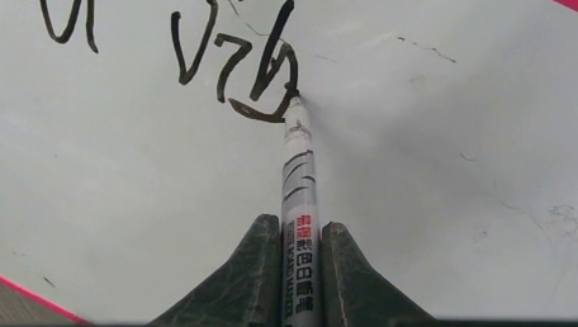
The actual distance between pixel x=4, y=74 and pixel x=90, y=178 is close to 5.8 cm.
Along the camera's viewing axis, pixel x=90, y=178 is 26.4 cm out.
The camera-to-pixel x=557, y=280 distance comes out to 20.0 cm.
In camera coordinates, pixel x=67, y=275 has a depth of 32.3 cm.
